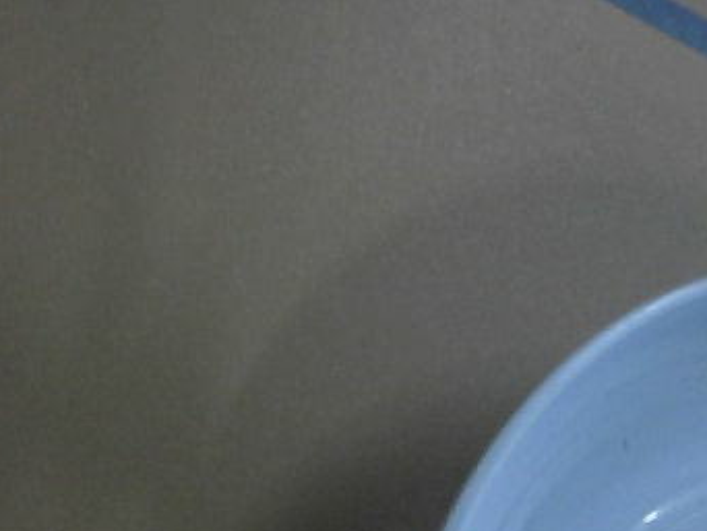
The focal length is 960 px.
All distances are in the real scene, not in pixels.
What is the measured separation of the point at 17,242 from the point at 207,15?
0.062 m

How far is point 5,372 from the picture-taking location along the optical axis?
17.7 cm

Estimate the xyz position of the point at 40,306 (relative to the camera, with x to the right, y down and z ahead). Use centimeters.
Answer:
(-6.0, 0.8, 18.1)

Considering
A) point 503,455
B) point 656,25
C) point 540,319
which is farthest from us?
point 656,25

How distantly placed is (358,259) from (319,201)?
15 millimetres

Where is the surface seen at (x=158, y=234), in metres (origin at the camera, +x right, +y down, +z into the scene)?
(-0.039, -0.006, 0.192)

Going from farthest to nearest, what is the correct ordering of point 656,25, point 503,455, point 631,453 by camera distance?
point 656,25, point 631,453, point 503,455

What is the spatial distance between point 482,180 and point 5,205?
104 millimetres

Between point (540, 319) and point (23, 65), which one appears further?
point (540, 319)

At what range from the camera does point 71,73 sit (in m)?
0.190

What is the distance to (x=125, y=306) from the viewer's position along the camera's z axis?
18.7 cm

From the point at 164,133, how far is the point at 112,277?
0.104 ft

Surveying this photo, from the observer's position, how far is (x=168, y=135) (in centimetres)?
19.5

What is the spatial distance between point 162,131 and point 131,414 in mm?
57

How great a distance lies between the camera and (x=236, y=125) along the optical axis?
20.1 centimetres

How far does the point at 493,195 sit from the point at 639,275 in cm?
4.4

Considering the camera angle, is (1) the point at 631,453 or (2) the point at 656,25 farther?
(2) the point at 656,25

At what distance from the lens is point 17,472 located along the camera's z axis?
175mm

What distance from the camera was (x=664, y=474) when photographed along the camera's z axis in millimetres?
202

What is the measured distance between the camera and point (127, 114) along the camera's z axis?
0.632 feet

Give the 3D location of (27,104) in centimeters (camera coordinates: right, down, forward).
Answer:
(-6.3, -3.1, 18.6)

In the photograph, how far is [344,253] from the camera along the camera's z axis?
8.13 inches

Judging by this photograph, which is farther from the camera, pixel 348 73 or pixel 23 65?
pixel 348 73
